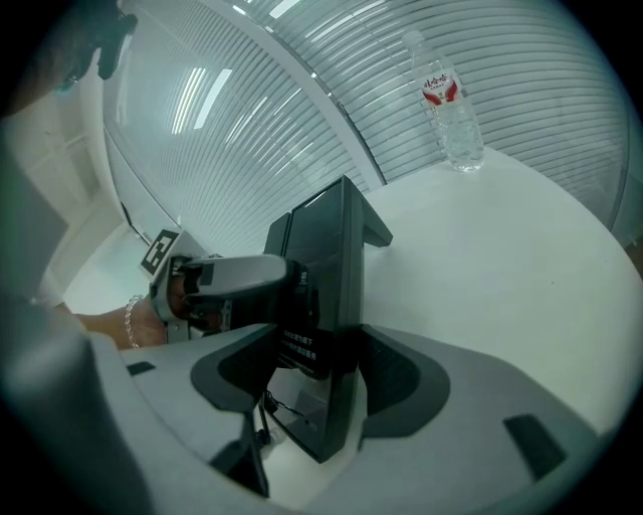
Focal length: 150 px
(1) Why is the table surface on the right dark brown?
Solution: The table surface is not dark brown; it is white.
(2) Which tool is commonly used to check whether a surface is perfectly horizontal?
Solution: A spirit level
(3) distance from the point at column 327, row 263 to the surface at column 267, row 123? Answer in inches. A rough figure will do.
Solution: 17in
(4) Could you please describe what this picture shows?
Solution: A wide-angle view shows gripper jaws around a dark object at a white table, with a clear bottle standing on the table, another gripper-like device and a wrist to the left, and slatted blinds behind.
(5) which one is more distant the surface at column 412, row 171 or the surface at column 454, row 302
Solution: the surface at column 412, row 171
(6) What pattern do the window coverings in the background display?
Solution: Parallel horizontal slats
